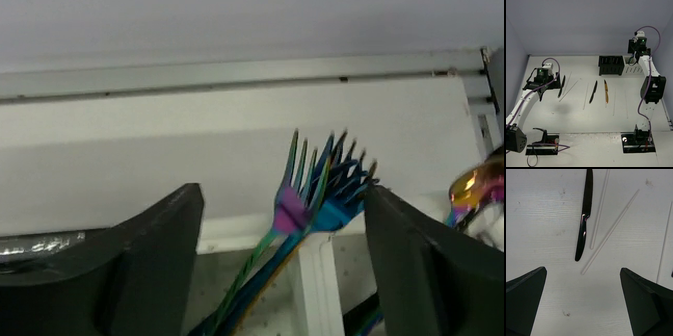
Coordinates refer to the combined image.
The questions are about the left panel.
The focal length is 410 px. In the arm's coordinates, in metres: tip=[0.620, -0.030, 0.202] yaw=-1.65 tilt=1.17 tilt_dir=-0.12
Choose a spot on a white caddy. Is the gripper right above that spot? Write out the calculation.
White caddy: at (318, 314)
Going straight down, the gripper lands at: (273, 208)
Error right in the picture: about 0.024 m
Error up in the picture: about -0.048 m
Picture right, in the arm's axes = (cos(yaw), sin(yaw)) = (cos(-1.65), sin(-1.65)) = (-0.079, -0.997)
Picture up, in the arm's axes = (-sin(yaw), cos(yaw)) = (0.997, -0.079)
Move = error right * picture right + error up * picture up = 0.024 * (-0.079, -0.997) + (-0.048) * (0.997, -0.079) = (-0.050, -0.020) m
Goal = tip + move = (0.620, -0.030) + (-0.050, -0.020) = (0.570, -0.050) m
Distance to move = sqrt((-0.050)^2 + (-0.020)^2) = 0.054 m
Lined up (within 0.02 m)? 0.054 >= 0.02, so no
